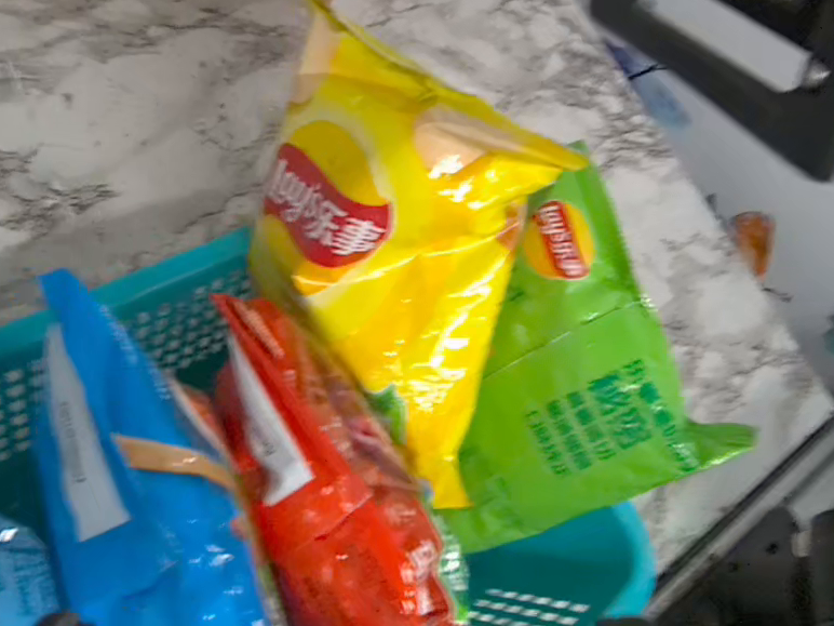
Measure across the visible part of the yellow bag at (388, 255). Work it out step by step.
Real size ≈ 11.0 cm
Opposite edges: (263, 212), (503, 295)
Apparent size = √((503 - 263)² + (295 - 212)²) = 254 px
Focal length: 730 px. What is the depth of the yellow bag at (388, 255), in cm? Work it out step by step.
Depth = focal length × real size / apparent size = 730 × 11.0 / 254 = 31.6 cm
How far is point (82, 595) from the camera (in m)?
0.214
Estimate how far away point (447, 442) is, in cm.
32.7
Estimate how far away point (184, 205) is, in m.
0.496
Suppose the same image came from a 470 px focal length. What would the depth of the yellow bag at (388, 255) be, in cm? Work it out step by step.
Depth = focal length × real size / apparent size = 470 × 11.0 / 254 = 20.4 cm
